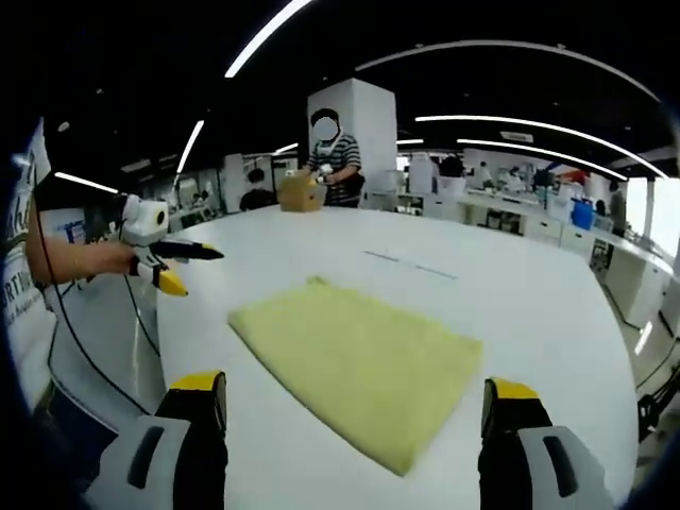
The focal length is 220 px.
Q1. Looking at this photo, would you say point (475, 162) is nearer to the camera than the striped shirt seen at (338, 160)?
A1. no

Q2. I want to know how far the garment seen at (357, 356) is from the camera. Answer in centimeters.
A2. 27.5 cm

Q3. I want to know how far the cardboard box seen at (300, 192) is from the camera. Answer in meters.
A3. 1.339 m

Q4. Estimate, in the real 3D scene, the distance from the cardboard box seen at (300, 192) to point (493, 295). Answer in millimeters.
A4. 1261 mm

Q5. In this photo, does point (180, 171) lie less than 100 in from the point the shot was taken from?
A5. no

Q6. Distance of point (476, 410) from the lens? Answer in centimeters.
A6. 17.8 cm

